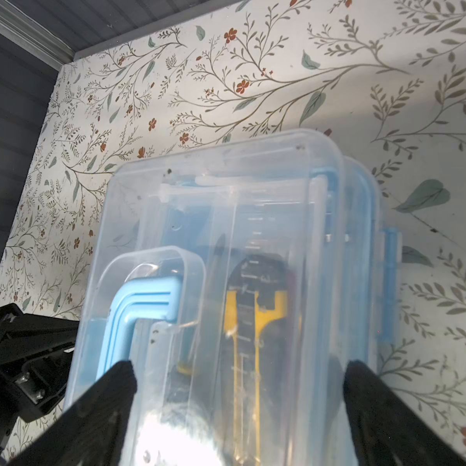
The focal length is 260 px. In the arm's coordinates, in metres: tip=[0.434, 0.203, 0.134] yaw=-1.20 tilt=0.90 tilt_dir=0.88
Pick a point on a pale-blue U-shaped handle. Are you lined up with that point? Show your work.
Pale-blue U-shaped handle: at (147, 298)
Going straight down, the gripper lands at: (322, 341)
Offset right in the picture ≈ -0.053 m
Offset up in the picture ≈ 0.027 m
Picture right, in the arm's axes = (cos(yaw), sin(yaw)) = (cos(-1.20), sin(-1.20)) = (0.362, -0.932)
Picture up, in the arm's axes = (-sin(yaw), cos(yaw)) = (0.932, 0.362)
Move = offset right * picture right + offset up * picture up = -0.053 * (0.362, -0.932) + 0.027 * (0.932, 0.362) = (0.006, 0.059) m
New position = tip + move = (0.434, 0.203) + (0.006, 0.059) = (0.440, 0.262) m
Distance to move = sqrt(0.006^2 + 0.059^2) = 0.059 m
Lined up (within 0.02 m)? 0.059 >= 0.02, so no
